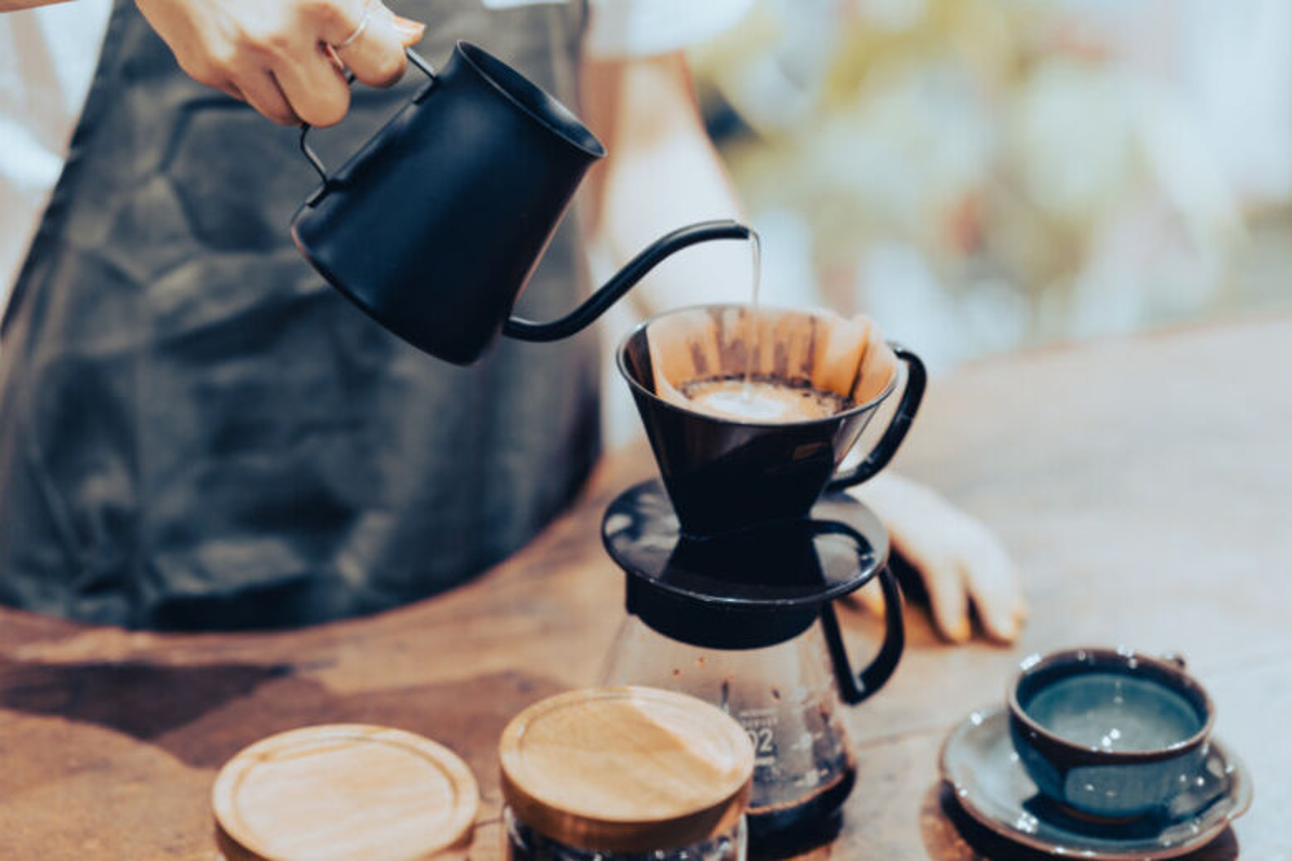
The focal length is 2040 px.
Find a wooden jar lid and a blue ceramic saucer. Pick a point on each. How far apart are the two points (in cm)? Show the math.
Wooden jar lid: at (343, 797), depth ≈ 80.1 cm
Blue ceramic saucer: at (1055, 827), depth ≈ 93.1 cm
Offset across the image ≈ 30.8 cm
Depth offset = 93.1 - 80.1 = 13.0 cm
Distance = √(offset across the image² + depth offset²) = √(30.8² + 13.0²) = 33.4 cm
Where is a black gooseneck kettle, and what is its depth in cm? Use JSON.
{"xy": [464, 211], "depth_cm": 85.2}
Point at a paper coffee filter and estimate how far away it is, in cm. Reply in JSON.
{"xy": [772, 350], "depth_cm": 93.6}
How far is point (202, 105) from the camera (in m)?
1.08
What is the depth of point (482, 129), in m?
0.85
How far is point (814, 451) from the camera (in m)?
0.87
